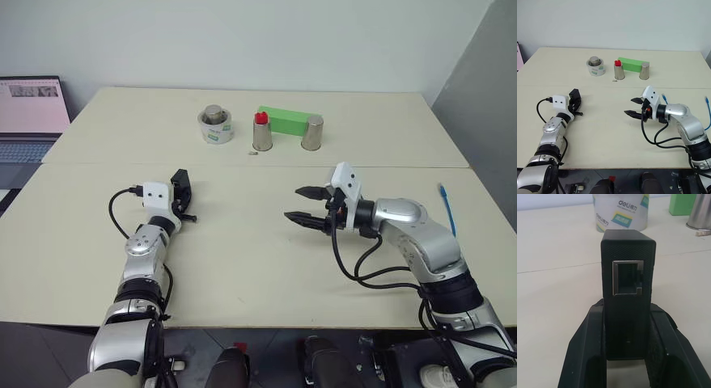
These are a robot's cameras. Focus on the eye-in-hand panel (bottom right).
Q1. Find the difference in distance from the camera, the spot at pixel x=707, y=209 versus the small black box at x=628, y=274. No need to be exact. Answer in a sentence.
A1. It's 19 centimeters farther away.

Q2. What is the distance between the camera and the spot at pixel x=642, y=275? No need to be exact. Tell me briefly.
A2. 7 centimeters, roughly.

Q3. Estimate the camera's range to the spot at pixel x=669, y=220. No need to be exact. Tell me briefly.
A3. Around 33 centimeters.

